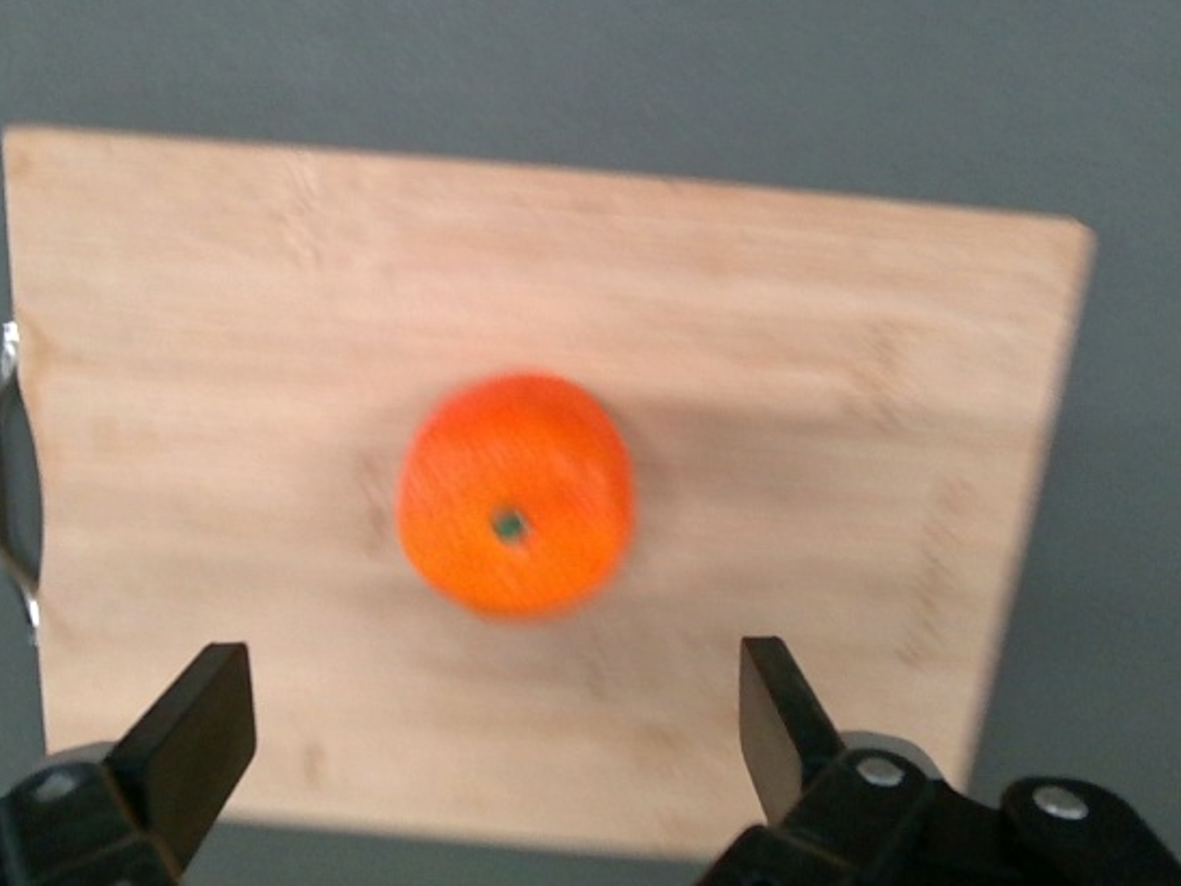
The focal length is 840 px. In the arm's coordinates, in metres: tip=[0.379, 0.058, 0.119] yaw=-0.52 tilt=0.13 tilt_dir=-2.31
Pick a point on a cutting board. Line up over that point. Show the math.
Cutting board: at (826, 374)
Spot straight below the gripper: (518, 570)
Error right in the picture ≈ 0.094 m
Error up in the picture ≈ 0.040 m
Picture right, in the arm's axes = (cos(yaw), sin(yaw)) = (cos(-0.52), sin(-0.52)) = (0.868, -0.497)
Picture up, in the arm's axes = (-sin(yaw), cos(yaw)) = (0.497, 0.868)
Move = error right × picture right + error up × picture up = 0.094 × (0.868, -0.497) + 0.040 × (0.497, 0.868) = (0.101, -0.012) m
Target = tip + move = (0.379, 0.058) + (0.101, -0.012) = (0.480, 0.046) m
Distance to move = √(0.101² + (-0.012)²) = 0.102 m
Lined up before the move (within 0.02 m)? 0.102 ≥ 0.02, so no
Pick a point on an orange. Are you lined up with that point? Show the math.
Orange: at (513, 503)
Spot straight below the gripper: (518, 570)
Error right in the picture ≈ -0.001 m
Error up in the picture ≈ 0.018 m
Picture right, in the arm's axes = (cos(yaw), sin(yaw)) = (cos(-0.52), sin(-0.52)) = (0.868, -0.497)
Picture up, in the arm's axes = (-sin(yaw), cos(yaw)) = (0.497, 0.868)
Move = error right × picture right + error up × picture up = -0.001 × (0.868, -0.497) + 0.018 × (0.497, 0.868) = (0.008, 0.016) m
Target = tip + move = (0.379, 0.058) + (0.008, 0.016) = (0.387, 0.074) m
Distance to move = √(0.008² + 0.016²) = 0.018 m
Lined up (within 0.02 m)? 0.018 < 0.02, so yes
